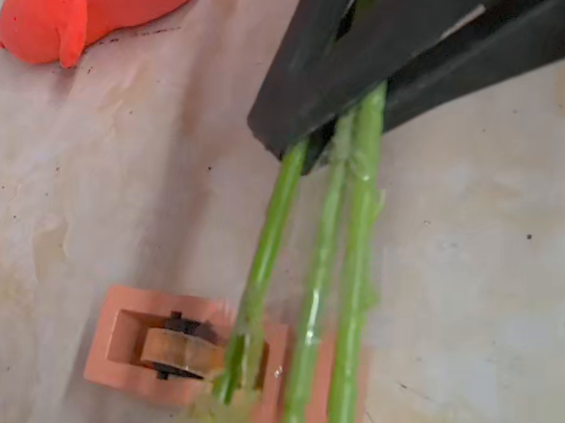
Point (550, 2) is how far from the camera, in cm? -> The depth of point (550, 2) is 12.3 cm.
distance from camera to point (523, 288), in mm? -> Relative to the camera, point (523, 288) sits at a depth of 269 mm.
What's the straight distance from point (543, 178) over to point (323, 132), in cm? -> The distance from point (543, 178) to point (323, 132) is 18.5 cm.
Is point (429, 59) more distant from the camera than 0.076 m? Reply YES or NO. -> YES
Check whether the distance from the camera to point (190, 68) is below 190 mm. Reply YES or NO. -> NO
